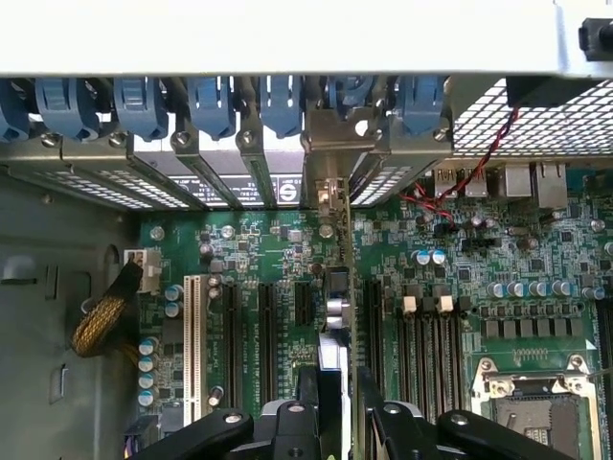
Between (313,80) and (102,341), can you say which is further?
(102,341)

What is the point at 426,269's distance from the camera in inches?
8.96

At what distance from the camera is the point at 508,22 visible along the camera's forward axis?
0.262 feet

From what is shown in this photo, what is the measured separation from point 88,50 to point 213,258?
0.517ft

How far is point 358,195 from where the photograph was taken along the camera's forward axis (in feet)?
0.604

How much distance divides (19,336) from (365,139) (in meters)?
0.142

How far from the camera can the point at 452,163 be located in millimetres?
206

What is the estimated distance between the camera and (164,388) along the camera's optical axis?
0.214 m

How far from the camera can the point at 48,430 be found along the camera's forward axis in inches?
5.95

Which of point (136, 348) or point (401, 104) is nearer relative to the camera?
point (401, 104)

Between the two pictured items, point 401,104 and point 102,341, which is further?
point 102,341

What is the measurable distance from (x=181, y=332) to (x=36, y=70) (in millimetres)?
167

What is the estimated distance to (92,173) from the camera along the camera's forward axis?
132 millimetres

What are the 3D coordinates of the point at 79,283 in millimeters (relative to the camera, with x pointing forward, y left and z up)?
(174, 106, -23)

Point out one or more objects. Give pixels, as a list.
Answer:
- gpu (334, 359)

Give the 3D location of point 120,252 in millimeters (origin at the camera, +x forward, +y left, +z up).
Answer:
(215, 106, -10)

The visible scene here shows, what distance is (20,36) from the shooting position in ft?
0.247

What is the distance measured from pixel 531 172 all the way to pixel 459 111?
9.8 centimetres
